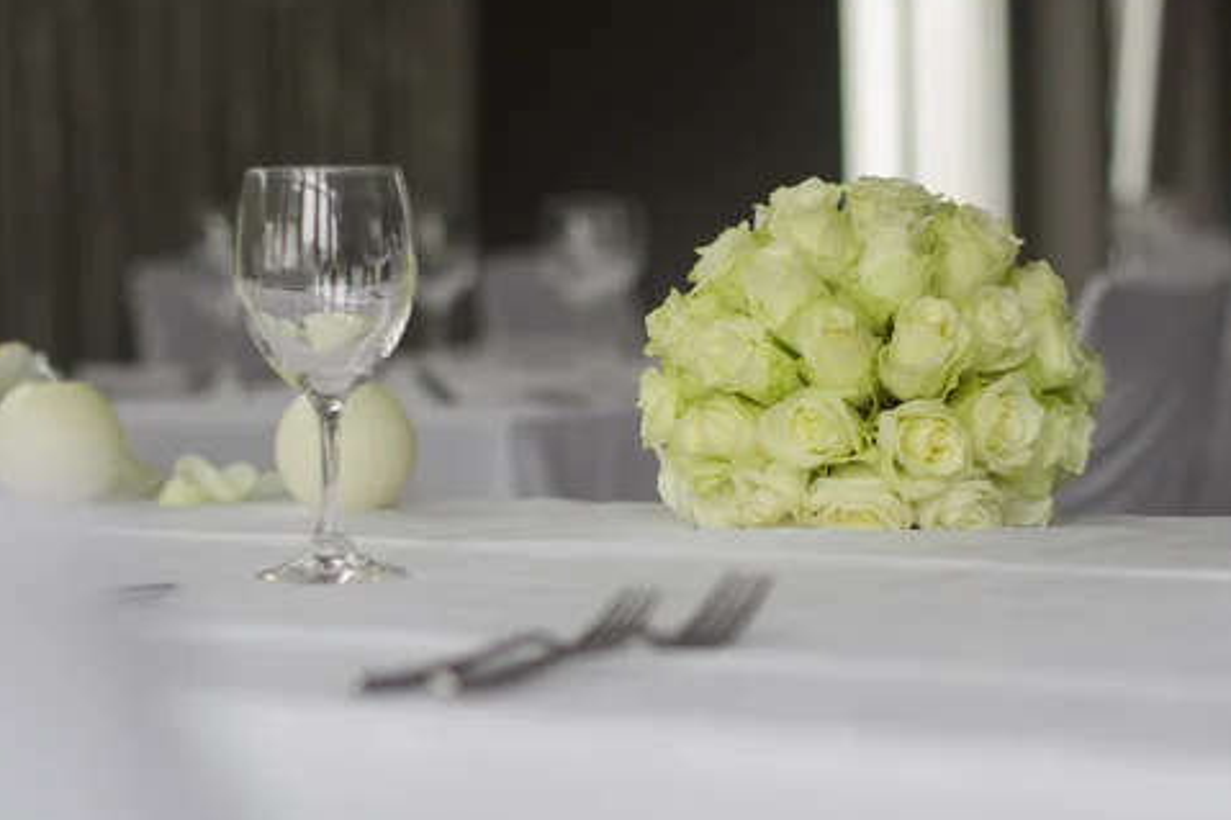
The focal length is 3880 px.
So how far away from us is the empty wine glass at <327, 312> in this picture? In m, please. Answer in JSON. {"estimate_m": 1.82}
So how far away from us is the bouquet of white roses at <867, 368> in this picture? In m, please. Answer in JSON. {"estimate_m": 1.97}
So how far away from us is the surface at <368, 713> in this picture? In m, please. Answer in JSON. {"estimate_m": 1.51}
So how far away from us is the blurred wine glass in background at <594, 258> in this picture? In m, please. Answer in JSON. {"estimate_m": 4.86}
